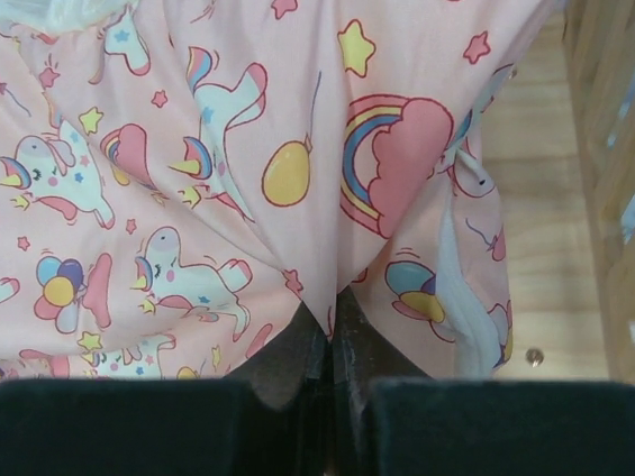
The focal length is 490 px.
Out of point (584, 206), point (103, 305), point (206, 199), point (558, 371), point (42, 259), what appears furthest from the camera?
point (584, 206)

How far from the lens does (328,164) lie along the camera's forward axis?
12.0cm

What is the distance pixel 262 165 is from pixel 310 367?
62mm

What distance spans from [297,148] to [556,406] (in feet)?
0.327

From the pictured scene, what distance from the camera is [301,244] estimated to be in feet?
0.409

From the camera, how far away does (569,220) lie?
0.400 meters

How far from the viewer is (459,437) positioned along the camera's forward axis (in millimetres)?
31

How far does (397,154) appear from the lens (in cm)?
12.2

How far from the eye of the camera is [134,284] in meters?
0.192

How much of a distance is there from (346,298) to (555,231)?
13.06 inches

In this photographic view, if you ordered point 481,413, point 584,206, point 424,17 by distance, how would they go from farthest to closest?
1. point 584,206
2. point 424,17
3. point 481,413

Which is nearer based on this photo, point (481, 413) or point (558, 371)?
point (481, 413)

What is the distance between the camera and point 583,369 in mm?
346

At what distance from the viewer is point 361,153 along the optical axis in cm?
12.2

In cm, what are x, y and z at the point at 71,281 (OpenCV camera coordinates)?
(-10.6, 1.9, 21.3)

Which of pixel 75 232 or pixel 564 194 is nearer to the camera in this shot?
pixel 75 232

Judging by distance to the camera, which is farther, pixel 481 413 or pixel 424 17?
pixel 424 17

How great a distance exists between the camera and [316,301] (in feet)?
0.414

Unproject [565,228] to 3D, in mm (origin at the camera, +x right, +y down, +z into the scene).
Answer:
(208, -8, 397)

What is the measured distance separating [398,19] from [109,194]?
14.1cm

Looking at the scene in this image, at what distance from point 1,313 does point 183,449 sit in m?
0.230

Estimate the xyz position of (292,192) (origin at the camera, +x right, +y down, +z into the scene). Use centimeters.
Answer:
(-0.6, -1.2, 12.4)

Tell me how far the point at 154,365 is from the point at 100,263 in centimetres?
4.8
